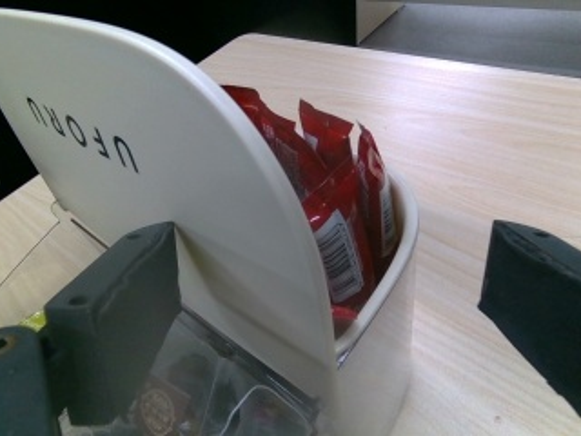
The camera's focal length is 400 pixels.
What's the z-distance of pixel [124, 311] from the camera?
6.5 cm.

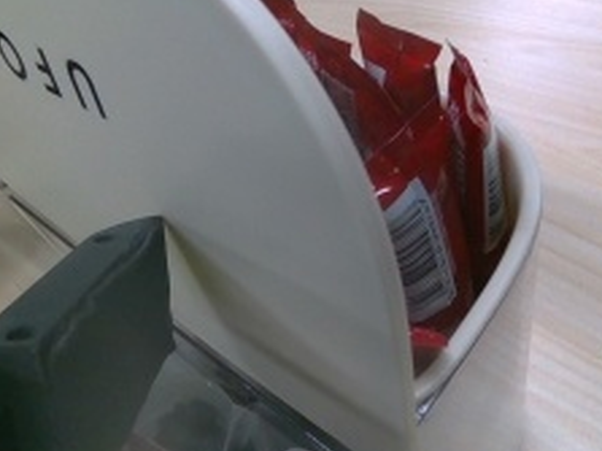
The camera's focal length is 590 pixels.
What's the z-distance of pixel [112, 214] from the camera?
11.2 cm.

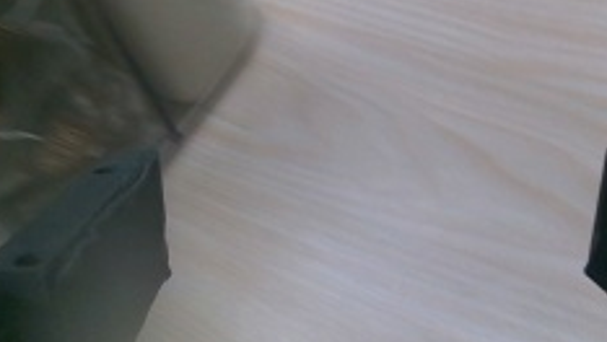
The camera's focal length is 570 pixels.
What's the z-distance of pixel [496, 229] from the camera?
17.0 cm.

